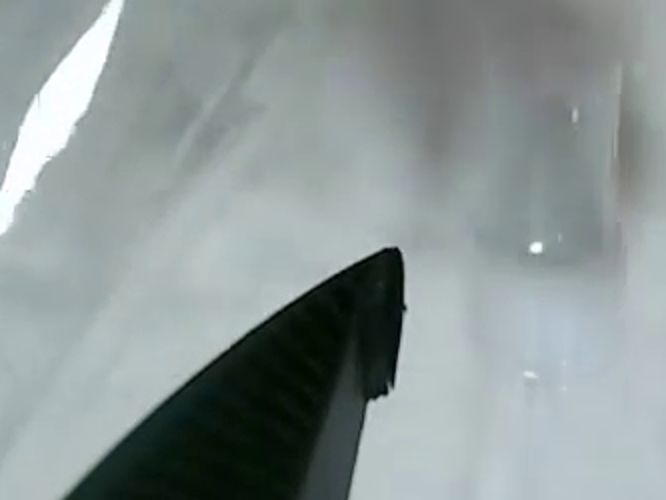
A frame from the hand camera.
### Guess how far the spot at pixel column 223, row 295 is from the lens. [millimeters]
156 mm

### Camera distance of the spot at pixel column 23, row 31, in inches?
5.5 in

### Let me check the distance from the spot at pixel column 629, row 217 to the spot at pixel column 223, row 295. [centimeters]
6.9 cm

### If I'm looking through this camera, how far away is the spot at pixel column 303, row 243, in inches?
5.9 in

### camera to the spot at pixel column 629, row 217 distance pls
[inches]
5.6 in

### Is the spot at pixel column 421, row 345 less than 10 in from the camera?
Yes

